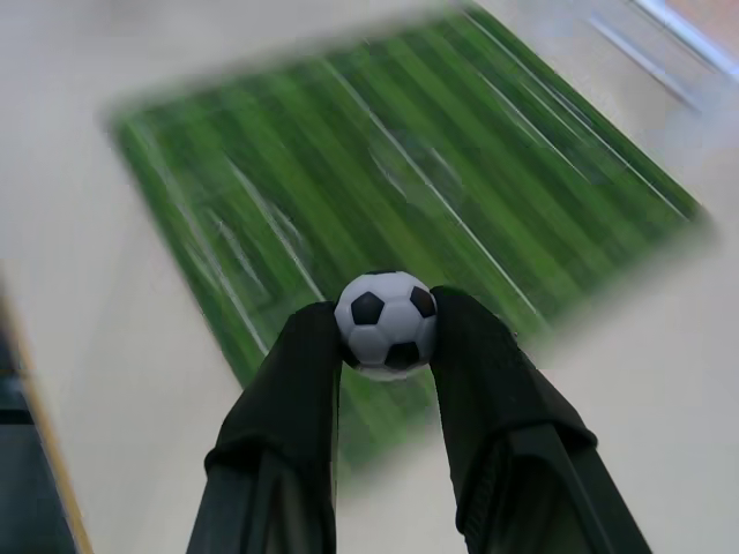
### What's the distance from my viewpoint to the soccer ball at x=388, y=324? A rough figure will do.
9 cm

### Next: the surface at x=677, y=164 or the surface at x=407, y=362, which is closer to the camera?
the surface at x=407, y=362

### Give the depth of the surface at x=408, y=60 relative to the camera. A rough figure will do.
26 cm

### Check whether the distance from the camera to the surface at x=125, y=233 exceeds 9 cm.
yes

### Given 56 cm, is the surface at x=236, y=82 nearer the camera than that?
yes

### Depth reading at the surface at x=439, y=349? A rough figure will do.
9 cm

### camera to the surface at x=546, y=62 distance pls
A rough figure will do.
27 cm

